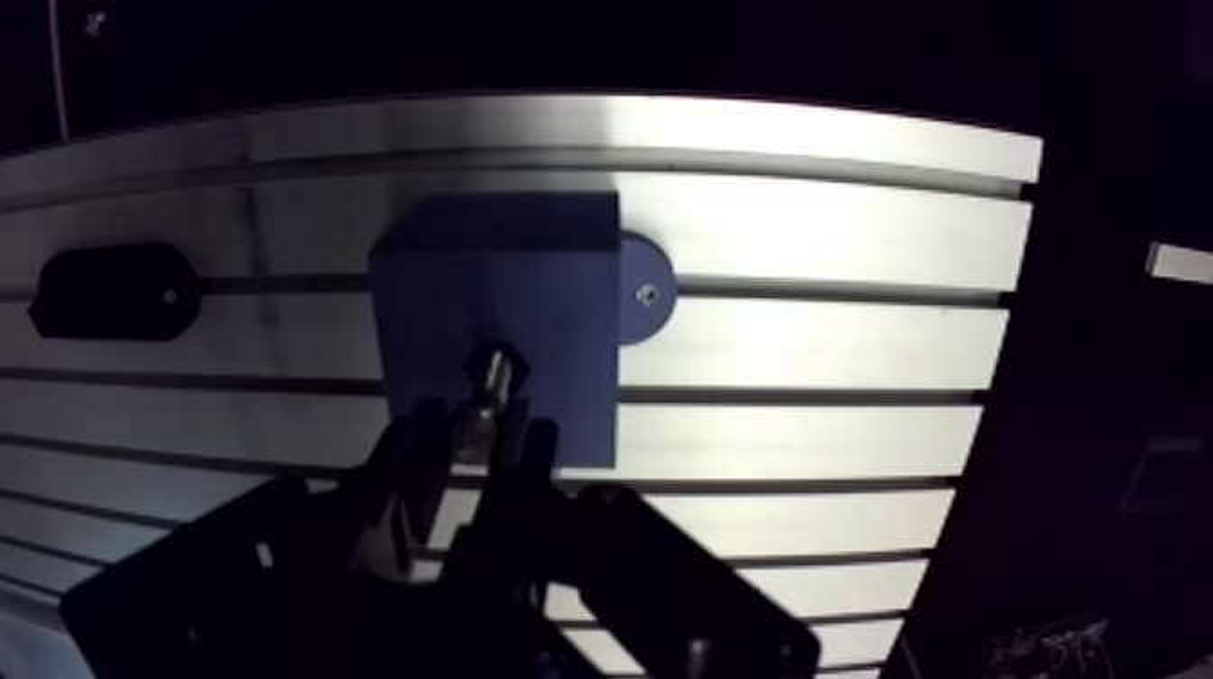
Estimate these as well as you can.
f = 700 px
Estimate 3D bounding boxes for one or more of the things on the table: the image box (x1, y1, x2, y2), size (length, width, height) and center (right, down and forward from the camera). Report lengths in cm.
- black plastic part: [29, 244, 204, 341]; [10.6, 4.2, 2.2]; [-22.9, -2.4, 26.2] cm

